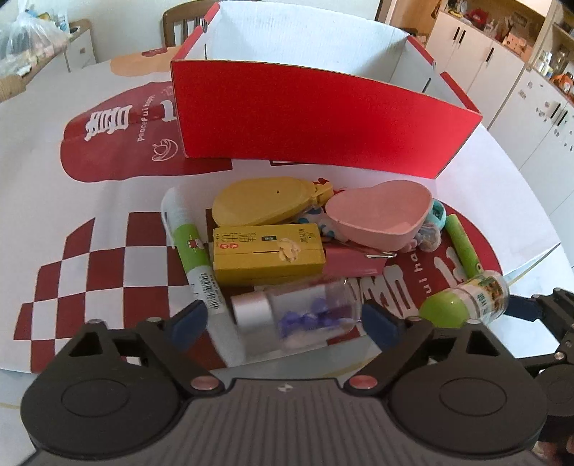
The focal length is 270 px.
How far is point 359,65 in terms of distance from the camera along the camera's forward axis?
34.4 cm

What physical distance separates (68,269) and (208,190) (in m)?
0.138

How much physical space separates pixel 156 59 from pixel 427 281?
1.729ft

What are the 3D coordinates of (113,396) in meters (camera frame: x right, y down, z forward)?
(-0.041, 0.039, 0.045)

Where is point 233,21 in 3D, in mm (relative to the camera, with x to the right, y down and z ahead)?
(-70, -287, 275)

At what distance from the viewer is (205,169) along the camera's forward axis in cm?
23.7

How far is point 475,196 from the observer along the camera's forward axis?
281 millimetres

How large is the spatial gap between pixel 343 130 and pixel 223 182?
115mm

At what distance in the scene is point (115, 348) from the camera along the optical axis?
67mm

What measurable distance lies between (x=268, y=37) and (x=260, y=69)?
0.215 m

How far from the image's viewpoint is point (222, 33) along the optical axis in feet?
0.950

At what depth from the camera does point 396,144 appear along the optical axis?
0.232 metres

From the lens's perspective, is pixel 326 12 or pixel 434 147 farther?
pixel 326 12

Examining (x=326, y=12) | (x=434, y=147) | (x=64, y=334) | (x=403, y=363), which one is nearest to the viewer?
(x=403, y=363)

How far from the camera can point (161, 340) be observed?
3.01 inches

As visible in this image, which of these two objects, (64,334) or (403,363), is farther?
(64,334)

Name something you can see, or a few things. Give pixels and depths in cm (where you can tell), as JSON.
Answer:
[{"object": "pink heart bowl", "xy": [380, 215], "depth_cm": 16.5}, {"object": "green-and-white tube", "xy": [189, 247], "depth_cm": 16.9}, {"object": "big red cardboard box", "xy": [323, 118], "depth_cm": 20.6}, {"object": "yellow carton", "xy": [267, 251], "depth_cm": 16.7}, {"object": "clear bottle", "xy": [308, 316]}, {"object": "chair", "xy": [169, 30], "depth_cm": 73.3}]

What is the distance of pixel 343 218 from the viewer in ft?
0.566
